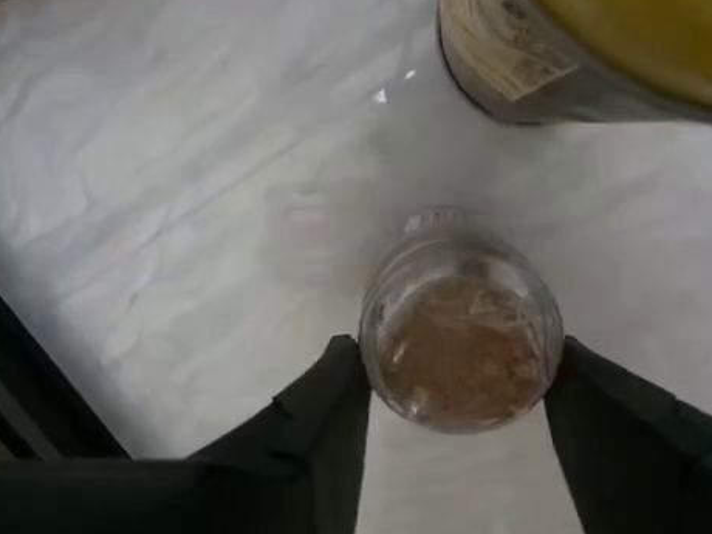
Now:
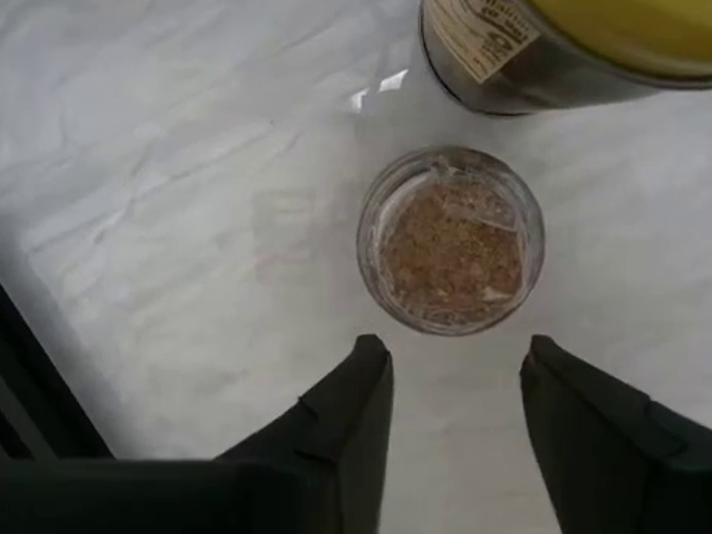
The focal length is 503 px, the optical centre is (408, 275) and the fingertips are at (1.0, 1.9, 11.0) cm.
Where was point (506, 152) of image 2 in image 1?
[542, 162]
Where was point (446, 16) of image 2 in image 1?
[469, 35]
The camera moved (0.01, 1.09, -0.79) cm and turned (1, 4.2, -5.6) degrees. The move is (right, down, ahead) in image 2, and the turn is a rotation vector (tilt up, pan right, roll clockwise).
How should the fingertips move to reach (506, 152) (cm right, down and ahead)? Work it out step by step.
Match in image 1: (542, 162)
Lens distortion: small
Corrected for the turn = (542, 162) rotated by (-1, -4.2, 5.6) degrees = (513, 185)
Shift in y = 185 - 152 = 33 px
Pixels from centre = 185 - 275 = -90 px
Depth = (focal length · move down - pixels from centre · move ahead) / shift = (503 · 1.09 - (-90) · (-0.79)) / 33 = (548.27 - 71.1) / 33 = 477.17 / 33 = 14.5 cm
Right of the camera = (x - centre x) · depth / focal length = (506 - 408) · 14.5 / 503 = 2.8 cm
Down from the camera = (y - centre y) · depth / focal length = (152 - 275) · 14.5 / 503 = -3.5 cm
From the fingertips = (right, down, depth) - fingertips = (2.8, -3.5, 14.5) - (1.0, 1.9, 11.0) = (1.8, -5.4, 3.5) cm
Between the fingers? no
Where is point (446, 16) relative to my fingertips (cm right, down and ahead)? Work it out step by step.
Match in image 1: (469, 35)
Lens distortion: small
Corrected for the turn = (469, 35) rotated by (-1, -4.2, 5.6) degrees = (454, 53)
Shift in y = 53 - 16 = 37 px
Pixels from centre = 53 - 275 = -222 px
Depth = (focal length · move down - pixels from centre · move ahead) / shift = (503 · 1.09 - (-222) · (-0.79)) / 37 = (548.27 - 175.38) / 37 = 372.89 / 37 = 10.1 cm
Right of the camera = (x - centre x) · depth / focal length = (446 - 408) · 10.1 / 503 = 0.8 cm
Down from the camera = (y - centre y) · depth / focal length = (16 - 275) · 10.1 / 503 = -5.2 cm
From the fingertips = (right, down, depth) - fingertips = (0.8, -5.2, 10.1) - (1.0, 1.9, 11.0) = (-0.2, -7.1, -0.9) cm
Between the fingers? no
